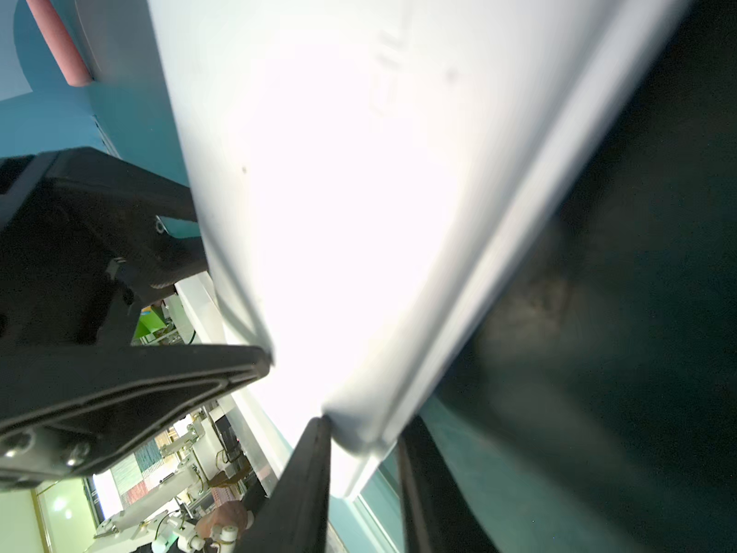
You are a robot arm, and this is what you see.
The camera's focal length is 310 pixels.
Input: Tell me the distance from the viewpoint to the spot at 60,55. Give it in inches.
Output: 12.1
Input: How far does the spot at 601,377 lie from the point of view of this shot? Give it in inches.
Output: 2.5
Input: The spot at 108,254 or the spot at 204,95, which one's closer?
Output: spot at 204,95
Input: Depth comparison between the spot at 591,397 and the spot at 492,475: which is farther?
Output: spot at 492,475
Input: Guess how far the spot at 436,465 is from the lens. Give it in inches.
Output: 2.9
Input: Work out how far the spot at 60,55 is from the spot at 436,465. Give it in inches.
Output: 19.4
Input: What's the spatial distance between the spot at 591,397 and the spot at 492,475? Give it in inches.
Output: 1.9
